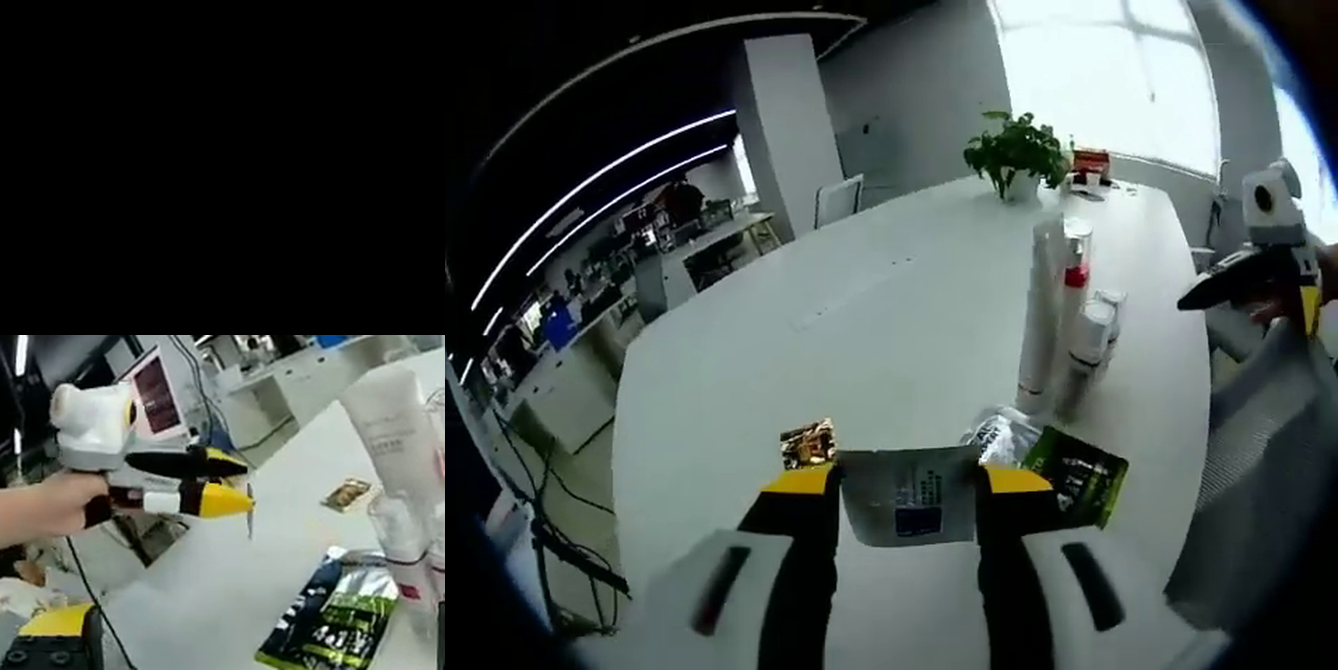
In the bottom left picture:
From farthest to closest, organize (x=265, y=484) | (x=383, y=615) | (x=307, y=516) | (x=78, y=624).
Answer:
(x=265, y=484)
(x=307, y=516)
(x=383, y=615)
(x=78, y=624)

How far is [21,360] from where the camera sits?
10.926 ft

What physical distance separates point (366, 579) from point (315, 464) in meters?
0.36

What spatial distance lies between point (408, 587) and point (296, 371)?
116.43 inches

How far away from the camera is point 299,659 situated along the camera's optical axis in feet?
0.90

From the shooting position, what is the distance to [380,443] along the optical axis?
208 mm

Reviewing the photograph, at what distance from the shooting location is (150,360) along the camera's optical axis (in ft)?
2.49

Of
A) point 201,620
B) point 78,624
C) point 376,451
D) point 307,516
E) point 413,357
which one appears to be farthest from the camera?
point 413,357

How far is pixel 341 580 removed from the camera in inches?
12.88

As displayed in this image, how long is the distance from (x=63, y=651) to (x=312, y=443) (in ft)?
2.41

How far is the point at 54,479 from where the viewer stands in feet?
1.03

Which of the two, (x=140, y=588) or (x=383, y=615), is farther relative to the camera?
(x=140, y=588)

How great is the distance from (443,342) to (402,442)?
1932 mm

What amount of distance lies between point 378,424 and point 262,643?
0.770ft

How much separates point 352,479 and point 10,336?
3961 millimetres

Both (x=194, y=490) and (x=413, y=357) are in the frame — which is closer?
(x=194, y=490)

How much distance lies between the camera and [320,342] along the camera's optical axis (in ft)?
8.85

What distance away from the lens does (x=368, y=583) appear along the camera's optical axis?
0.980ft

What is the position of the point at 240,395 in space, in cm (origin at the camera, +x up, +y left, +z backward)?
(122.4, -19.0, -376.7)

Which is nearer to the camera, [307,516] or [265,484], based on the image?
[307,516]

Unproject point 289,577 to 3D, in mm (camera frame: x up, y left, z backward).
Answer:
(-89, -77, -390)

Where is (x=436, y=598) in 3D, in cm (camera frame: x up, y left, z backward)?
(-7.0, -14.1, -19.1)

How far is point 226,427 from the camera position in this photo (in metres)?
3.83
